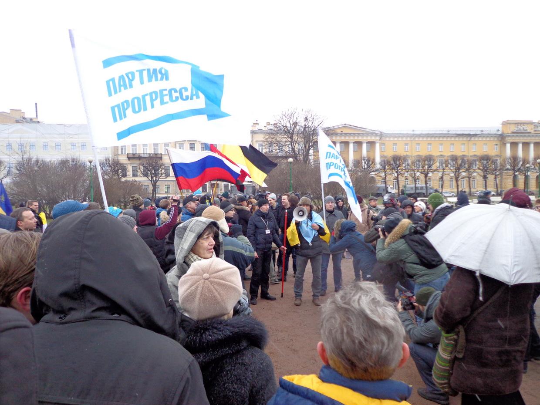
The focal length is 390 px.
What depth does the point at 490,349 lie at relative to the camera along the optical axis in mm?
2465

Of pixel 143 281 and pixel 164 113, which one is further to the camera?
pixel 164 113

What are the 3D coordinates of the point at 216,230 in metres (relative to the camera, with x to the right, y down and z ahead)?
(-0.47, 0.25, 3.46)

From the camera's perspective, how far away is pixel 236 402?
5.74ft

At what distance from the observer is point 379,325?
1.50m

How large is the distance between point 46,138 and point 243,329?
65.5m

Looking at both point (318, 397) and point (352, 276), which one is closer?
point (318, 397)

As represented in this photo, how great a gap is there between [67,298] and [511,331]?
2541mm

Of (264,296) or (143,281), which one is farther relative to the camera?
(264,296)

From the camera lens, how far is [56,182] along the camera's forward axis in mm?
26766

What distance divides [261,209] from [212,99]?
274cm

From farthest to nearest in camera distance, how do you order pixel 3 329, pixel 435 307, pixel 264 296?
pixel 264 296 → pixel 435 307 → pixel 3 329

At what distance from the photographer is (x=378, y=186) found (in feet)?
157

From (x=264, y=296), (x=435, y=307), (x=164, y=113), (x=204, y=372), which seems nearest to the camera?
(x=204, y=372)

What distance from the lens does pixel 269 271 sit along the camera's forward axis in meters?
7.81

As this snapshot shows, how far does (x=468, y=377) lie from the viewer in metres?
2.50

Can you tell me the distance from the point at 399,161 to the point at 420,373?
5521cm

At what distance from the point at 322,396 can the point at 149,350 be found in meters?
0.65

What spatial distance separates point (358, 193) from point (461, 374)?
83.0 feet

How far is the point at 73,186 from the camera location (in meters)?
27.1

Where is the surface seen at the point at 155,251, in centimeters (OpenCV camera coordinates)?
(-160, 68, 546)

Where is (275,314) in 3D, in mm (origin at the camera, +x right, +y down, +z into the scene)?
(83, 1843, 6473)

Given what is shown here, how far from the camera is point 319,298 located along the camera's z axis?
7.17 metres
